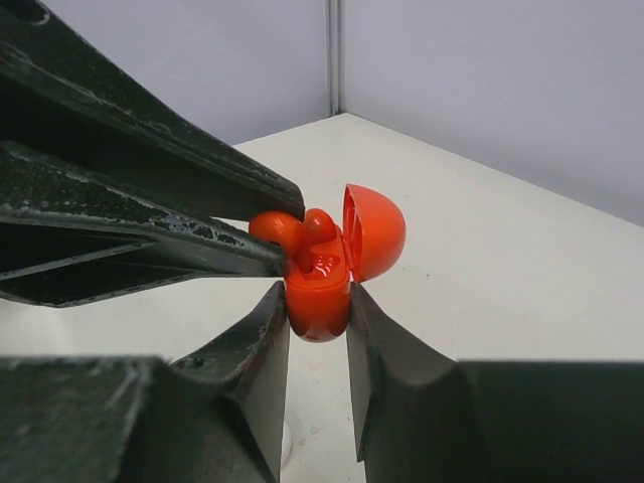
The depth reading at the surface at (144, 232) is 9.0 centimetres.
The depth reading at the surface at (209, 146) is 10.2 centimetres.
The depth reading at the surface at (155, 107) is 9.6 centimetres.
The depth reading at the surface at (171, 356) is 36.2 centimetres.
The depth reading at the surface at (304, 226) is 12.3 centimetres.
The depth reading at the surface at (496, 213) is 54.2 centimetres.
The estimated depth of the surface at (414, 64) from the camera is 72.4 centimetres.
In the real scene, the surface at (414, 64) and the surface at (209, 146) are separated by 72.2 centimetres, point to point.
